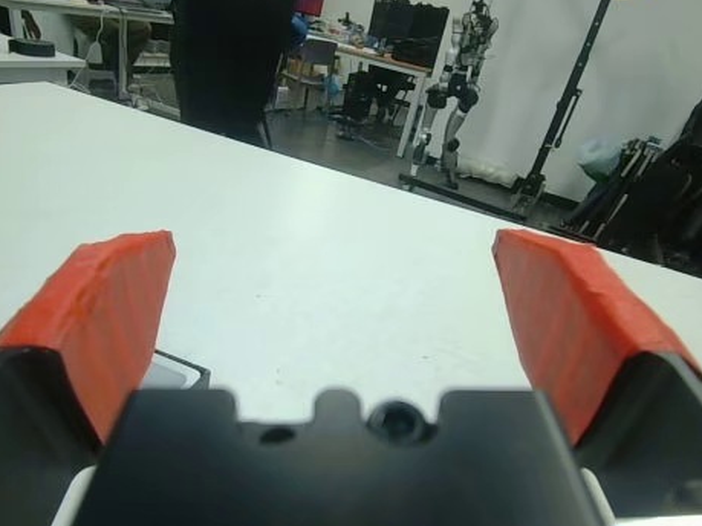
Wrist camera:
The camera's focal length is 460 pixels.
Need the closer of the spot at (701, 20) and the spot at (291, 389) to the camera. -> The spot at (291, 389)
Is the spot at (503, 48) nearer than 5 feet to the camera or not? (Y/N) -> N
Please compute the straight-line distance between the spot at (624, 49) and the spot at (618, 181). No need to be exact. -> 3 feet
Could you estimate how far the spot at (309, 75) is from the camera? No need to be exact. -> 11 feet
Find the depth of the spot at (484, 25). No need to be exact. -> 9 feet
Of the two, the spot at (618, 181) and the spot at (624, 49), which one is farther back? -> The spot at (624, 49)
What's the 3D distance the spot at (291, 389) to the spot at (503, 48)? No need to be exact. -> 10 feet
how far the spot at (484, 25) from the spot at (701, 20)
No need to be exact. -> 4 feet
